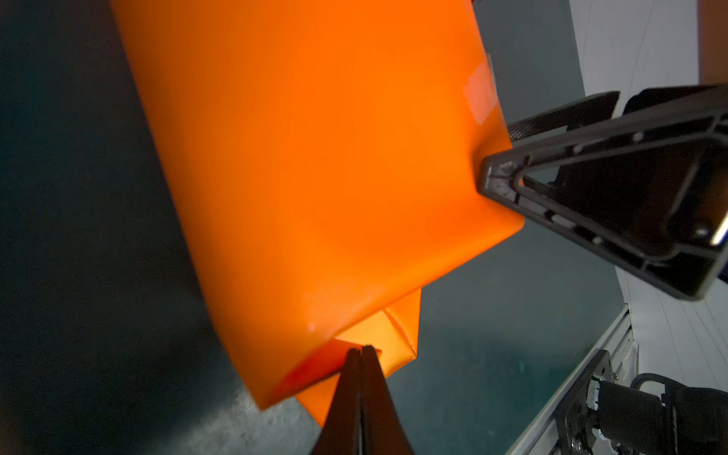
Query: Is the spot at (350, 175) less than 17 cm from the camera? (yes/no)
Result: Yes.
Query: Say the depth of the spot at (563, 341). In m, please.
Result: Approximately 0.321 m.
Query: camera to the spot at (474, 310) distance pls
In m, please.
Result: 0.220 m or so.
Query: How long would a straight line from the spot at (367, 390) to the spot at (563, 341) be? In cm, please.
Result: roughly 37.2 cm
